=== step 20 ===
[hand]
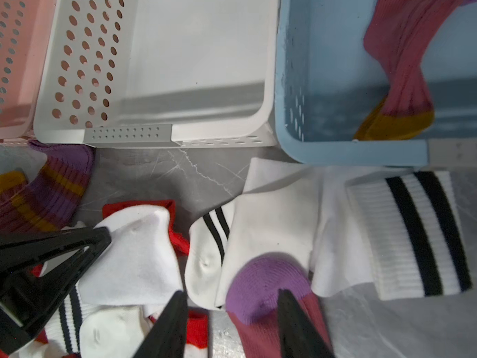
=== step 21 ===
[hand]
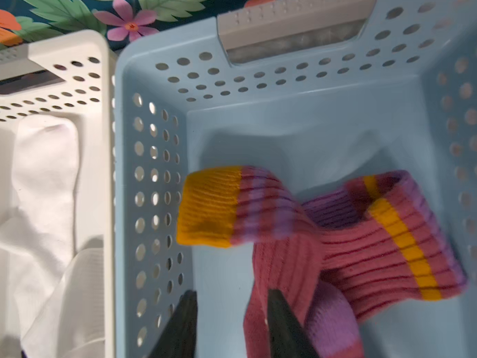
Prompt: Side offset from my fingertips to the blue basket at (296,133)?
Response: Probably 5.7 cm to the right.

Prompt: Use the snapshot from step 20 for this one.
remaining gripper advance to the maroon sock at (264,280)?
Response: 5.8 cm or so.

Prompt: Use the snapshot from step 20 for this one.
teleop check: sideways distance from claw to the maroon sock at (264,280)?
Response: Roughly 2.8 cm to the right for the maroon sock at (264,280).

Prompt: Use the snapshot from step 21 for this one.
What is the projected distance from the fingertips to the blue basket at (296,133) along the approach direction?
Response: 12.1 cm from the fingertips.

